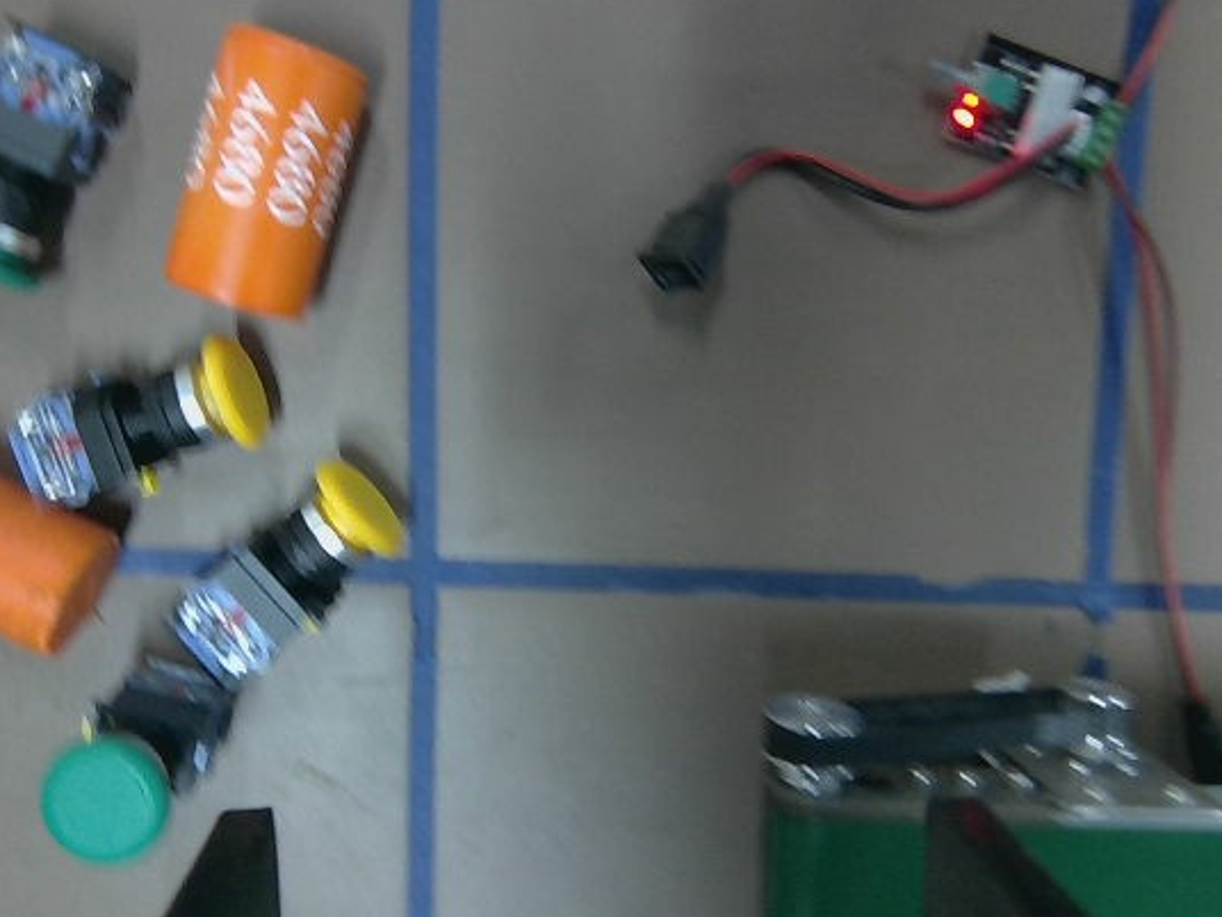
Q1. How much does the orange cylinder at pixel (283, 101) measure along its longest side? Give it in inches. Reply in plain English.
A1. Tip to tip, the orange cylinder at pixel (283, 101) measures about 3.1 inches.

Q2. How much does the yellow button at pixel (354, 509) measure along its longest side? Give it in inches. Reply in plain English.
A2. Tip to tip, the yellow button at pixel (354, 509) measures about 1.5 inches.

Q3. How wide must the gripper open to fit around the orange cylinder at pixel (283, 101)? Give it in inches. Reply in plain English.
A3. The physical width of the orange cylinder at pixel (283, 101) comes out to 1.8 inches.

